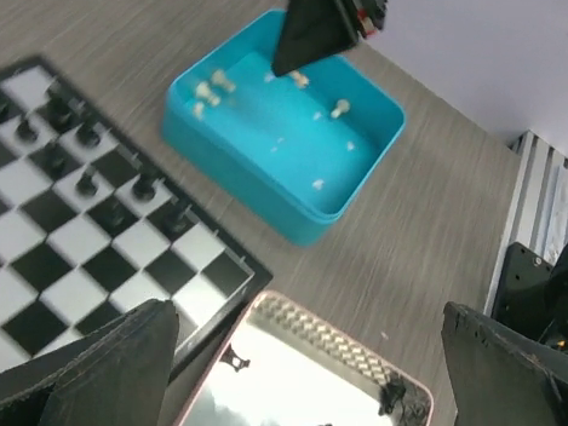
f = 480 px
**Question:** Compared to the board at column 42, row 253, is the blue tray at column 292, row 162 down or up on screen?
**Answer:** Up.

**Question:** Keeping the board at column 42, row 253 where it is, which way must the blue tray at column 292, row 162 be moved to reach it, right or left?
**Answer:** Left.

